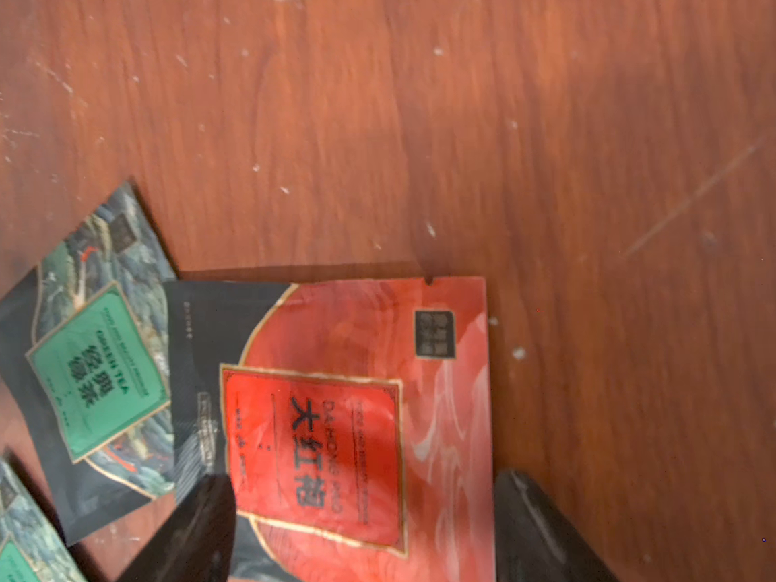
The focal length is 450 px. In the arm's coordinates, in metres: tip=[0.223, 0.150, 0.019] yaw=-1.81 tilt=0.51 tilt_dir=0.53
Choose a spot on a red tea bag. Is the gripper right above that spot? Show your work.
Red tea bag: pixel (372, 350)
Where the gripper would land: (384, 475)
Gap right in the image ≈ -0.003 m
Gap up in the image ≈ 0.027 m
Image right, in the arm's axes = (cos(yaw), sin(yaw)) = (cos(-1.81), sin(-1.81)) = (-0.237, -0.972)
Image up, in the arm's axes = (-sin(yaw), cos(yaw)) = (0.972, -0.237)
Move = gap right × image right + gap up × image up = -0.003 × (-0.237, -0.972) + 0.027 × (0.972, -0.237) = (0.027, -0.003) m
Goal = tip + move = (0.223, 0.150) + (0.027, -0.003) = (0.250, 0.147) m
Length of the move = √(0.027² + (-0.003)²) = 0.027 m
Lined up (within 0.02 m)? 0.027 ≥ 0.02, so no
